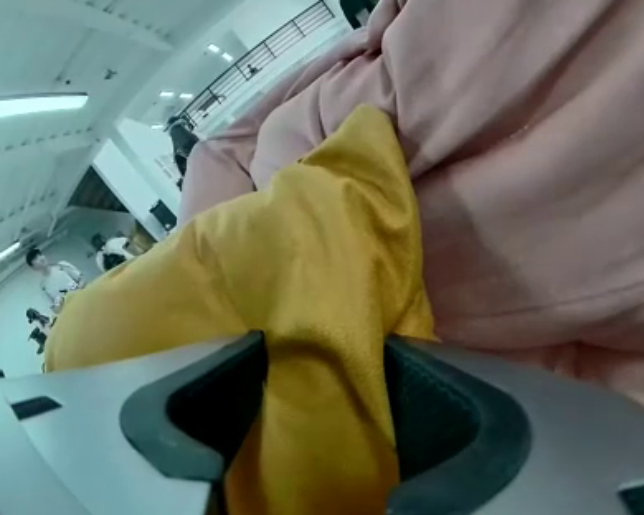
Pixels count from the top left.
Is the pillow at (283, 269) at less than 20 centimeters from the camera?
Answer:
yes
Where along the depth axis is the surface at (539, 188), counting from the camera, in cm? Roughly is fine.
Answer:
8 centimeters
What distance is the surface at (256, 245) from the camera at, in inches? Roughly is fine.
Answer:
4 inches
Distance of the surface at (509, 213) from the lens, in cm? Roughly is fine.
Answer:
9 centimeters
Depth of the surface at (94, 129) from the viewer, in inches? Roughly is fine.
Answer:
104 inches
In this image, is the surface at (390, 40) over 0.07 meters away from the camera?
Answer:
yes
